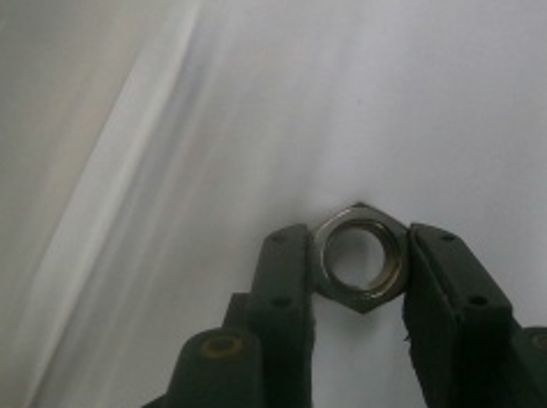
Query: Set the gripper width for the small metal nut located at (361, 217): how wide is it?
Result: 0.017m
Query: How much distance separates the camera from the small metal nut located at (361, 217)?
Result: 0.093m
